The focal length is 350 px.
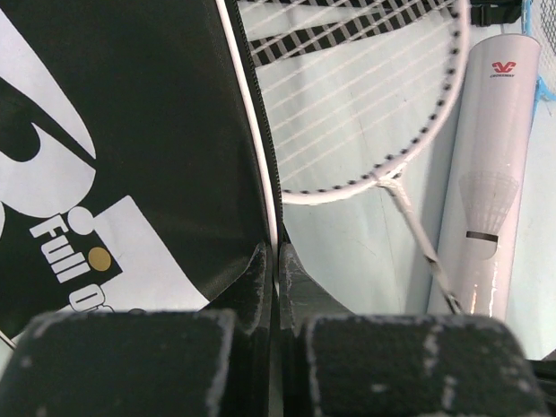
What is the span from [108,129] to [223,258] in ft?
0.266

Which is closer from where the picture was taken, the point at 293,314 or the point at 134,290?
the point at 293,314

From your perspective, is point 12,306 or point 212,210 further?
point 12,306

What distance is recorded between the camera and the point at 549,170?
48.0 cm

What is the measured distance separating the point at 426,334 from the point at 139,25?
0.527ft

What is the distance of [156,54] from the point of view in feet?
0.485

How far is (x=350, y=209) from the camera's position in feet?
0.994

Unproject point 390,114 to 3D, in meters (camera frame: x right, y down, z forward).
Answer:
(0.107, -0.090, 0.332)

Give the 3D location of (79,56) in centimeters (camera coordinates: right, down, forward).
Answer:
(-8.7, -6.7, 15.3)

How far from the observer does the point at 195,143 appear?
158mm

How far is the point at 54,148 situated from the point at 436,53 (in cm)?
36.9

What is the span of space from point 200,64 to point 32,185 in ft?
0.341

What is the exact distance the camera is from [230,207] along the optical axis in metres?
0.161

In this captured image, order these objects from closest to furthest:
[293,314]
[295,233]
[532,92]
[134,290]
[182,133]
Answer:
[293,314], [182,133], [134,290], [295,233], [532,92]

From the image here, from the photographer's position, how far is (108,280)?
0.597 feet

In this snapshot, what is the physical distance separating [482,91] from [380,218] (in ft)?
0.562

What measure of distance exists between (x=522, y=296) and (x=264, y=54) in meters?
0.431

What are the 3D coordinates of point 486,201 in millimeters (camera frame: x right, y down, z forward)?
(191, -7, 316)

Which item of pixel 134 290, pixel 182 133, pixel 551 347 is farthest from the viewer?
pixel 551 347

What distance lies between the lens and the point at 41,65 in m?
0.155

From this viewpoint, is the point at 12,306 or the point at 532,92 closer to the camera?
the point at 12,306

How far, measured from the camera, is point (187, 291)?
182 mm

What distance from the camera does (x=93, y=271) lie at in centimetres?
18.1
